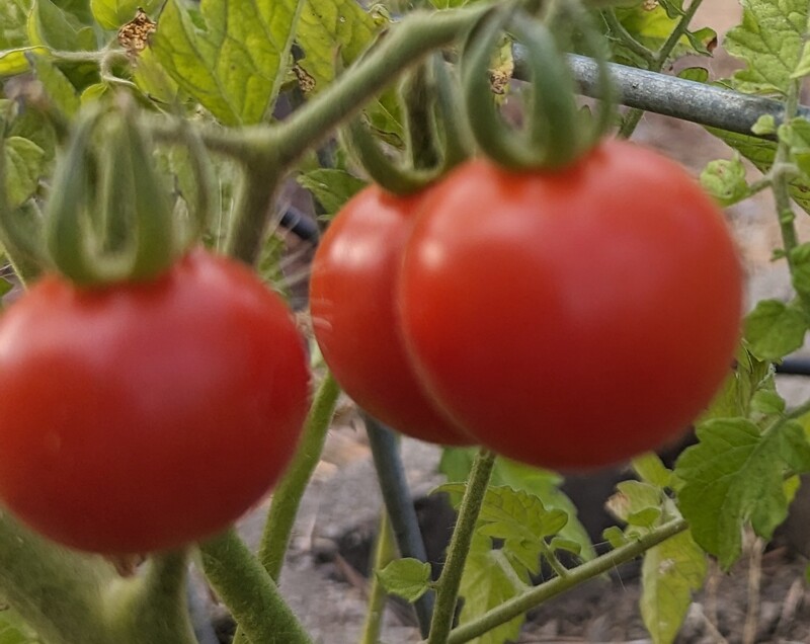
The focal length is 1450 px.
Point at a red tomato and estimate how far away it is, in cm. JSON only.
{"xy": [572, 305], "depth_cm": 12.4}
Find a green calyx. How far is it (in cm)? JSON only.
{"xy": [117, 204], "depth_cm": 13.3}
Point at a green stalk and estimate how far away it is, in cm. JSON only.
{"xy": [298, 479], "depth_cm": 20.3}
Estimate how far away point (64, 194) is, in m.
0.129
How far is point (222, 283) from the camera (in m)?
0.132
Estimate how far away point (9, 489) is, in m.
0.132
